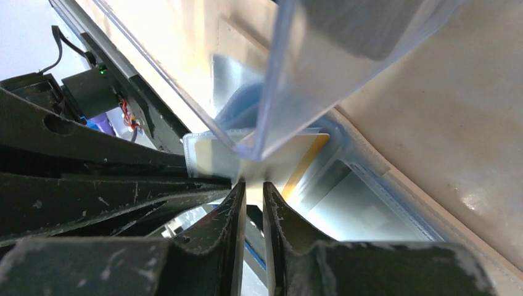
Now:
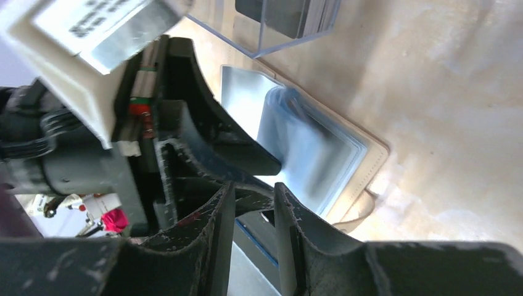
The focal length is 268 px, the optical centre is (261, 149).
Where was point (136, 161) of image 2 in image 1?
moved
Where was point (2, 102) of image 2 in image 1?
moved
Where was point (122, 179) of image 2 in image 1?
moved
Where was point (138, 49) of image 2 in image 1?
moved
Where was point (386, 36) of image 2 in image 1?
out of view
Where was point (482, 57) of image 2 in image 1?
out of view
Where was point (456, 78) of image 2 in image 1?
out of view
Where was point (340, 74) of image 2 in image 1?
[438, 118]
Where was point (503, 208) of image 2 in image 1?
out of view
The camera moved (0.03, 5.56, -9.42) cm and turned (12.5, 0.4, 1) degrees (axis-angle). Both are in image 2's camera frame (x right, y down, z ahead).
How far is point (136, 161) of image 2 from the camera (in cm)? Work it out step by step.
Same point in image 1: it moved, so can't triangulate
Depth by eye ≈ 11.6 cm
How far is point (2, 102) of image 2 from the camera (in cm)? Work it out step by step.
Same point in image 1: it moved, so can't triangulate
Depth by eye ≈ 12.3 cm
